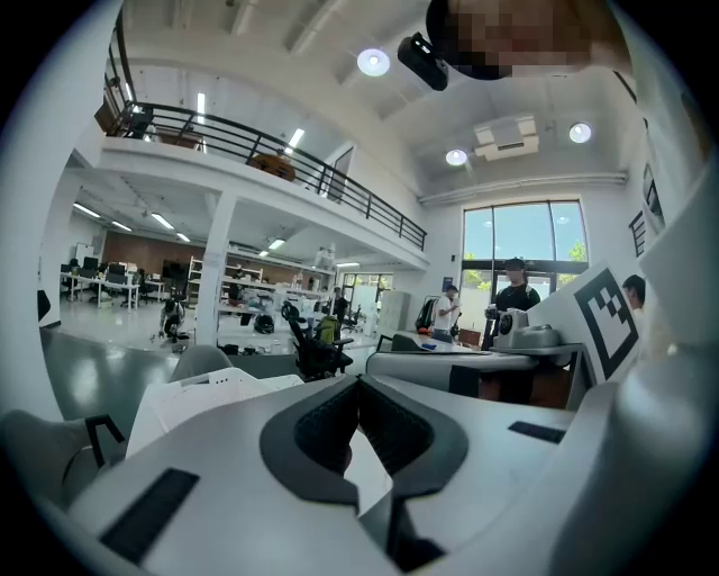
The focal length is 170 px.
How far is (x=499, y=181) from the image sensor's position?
3230mm

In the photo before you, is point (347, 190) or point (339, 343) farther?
point (347, 190)

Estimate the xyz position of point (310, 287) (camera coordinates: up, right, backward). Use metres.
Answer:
(0.036, -0.864, -3.042)

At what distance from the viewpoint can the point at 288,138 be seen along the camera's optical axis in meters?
4.017

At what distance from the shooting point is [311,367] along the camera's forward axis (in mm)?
1632

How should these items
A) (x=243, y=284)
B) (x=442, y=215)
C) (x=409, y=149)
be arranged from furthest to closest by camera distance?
(x=442, y=215), (x=409, y=149), (x=243, y=284)

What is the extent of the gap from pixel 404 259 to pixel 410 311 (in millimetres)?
1814

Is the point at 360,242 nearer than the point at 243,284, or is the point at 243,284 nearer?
the point at 243,284

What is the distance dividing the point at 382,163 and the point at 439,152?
1760mm

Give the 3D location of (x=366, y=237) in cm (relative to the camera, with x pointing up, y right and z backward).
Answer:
(112.0, 19.8, -358.2)

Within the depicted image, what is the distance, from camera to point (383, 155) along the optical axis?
4.002m

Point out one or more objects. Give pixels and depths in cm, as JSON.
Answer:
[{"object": "basket", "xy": [220, 387], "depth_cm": 35.5}]

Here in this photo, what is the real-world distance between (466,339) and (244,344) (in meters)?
5.072

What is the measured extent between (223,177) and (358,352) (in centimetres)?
416.1

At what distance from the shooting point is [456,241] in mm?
4575

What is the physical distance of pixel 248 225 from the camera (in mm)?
3735

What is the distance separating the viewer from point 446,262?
185.80 inches

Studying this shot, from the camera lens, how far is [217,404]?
0.339 meters
